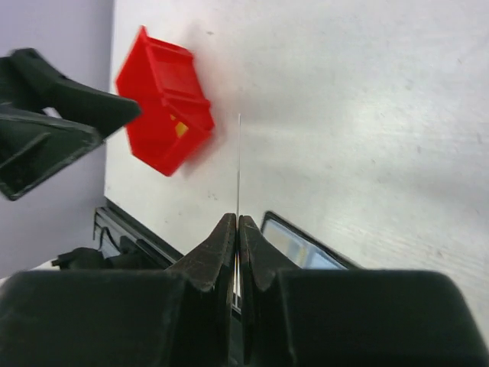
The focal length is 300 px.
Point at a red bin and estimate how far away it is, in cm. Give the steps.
Location: (157, 76)
Endpoints: (149, 36), (179, 165)
Size in the image = sqrt((179 - 149)^2 + (165 - 36)^2) = 132 px
Actual size ≈ 18.1 cm
Depth = focal length * actual size / size in the image = 300 * 18.1 / 132 = 41.1 cm
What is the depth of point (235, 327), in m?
0.098
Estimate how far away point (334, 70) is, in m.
0.288
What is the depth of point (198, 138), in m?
0.401
